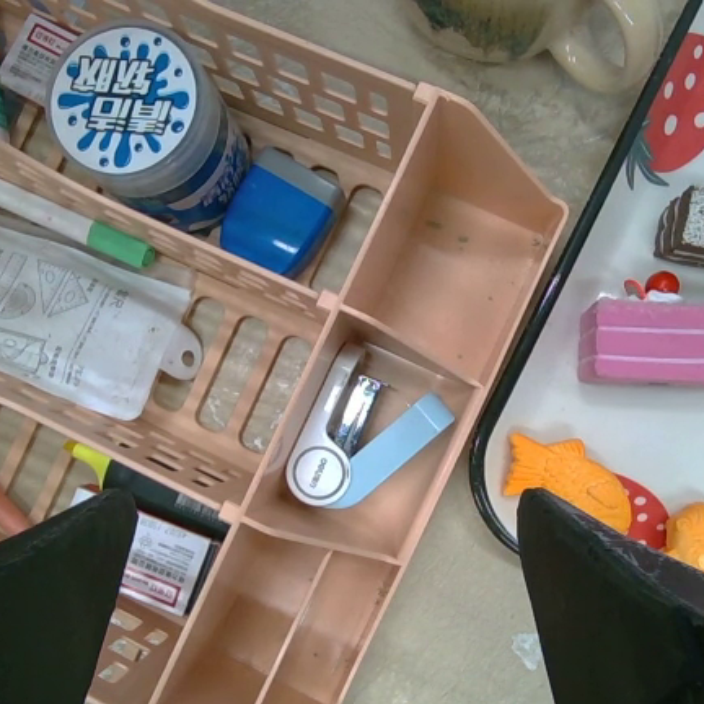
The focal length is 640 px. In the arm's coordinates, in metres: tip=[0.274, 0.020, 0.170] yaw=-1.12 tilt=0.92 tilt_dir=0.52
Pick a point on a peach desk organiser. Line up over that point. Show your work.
Peach desk organiser: pixel (237, 688)
Going straight down, the gripper lands at: (358, 483)
Error right in the picture ~ -0.053 m
Error up in the picture ~ -0.087 m
Picture right, in the arm's axes = (cos(yaw), sin(yaw)) = (cos(-1.12), sin(-1.12)) = (0.436, -0.900)
Picture up, in the arm's axes = (-sin(yaw), cos(yaw)) = (0.900, 0.436)
Move = error right * picture right + error up * picture up = -0.053 * (0.436, -0.900) + (-0.087) * (0.900, 0.436) = (-0.101, 0.010) m
New position = tip + move = (0.274, 0.020) + (-0.101, 0.010) = (0.173, 0.030) m
Length of the move = sqrt((-0.101)**2 + 0.010**2) = 0.101 m
Lined up to begin with (within 0.02 m)? 0.101 >= 0.02, so no
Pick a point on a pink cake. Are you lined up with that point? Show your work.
Pink cake: pixel (634, 341)
Going straight down, the gripper lands at: (358, 483)
Error right in the picture ~ 0.114 m
Error up in the picture ~ 0.058 m
Picture right, in the arm's axes = (cos(yaw), sin(yaw)) = (cos(-1.12), sin(-1.12)) = (0.436, -0.900)
Picture up, in the arm's axes = (-sin(yaw), cos(yaw)) = (0.900, 0.436)
Move = error right * picture right + error up * picture up = 0.114 * (0.436, -0.900) + 0.058 * (0.900, 0.436) = (0.102, -0.077) m
New position = tip + move = (0.274, 0.020) + (0.102, -0.077) = (0.376, -0.057) m
Length of the move = sqrt(0.102**2 + (-0.077)**2) = 0.128 m
Lined up (within 0.02 m)? 0.128 >= 0.02, so no
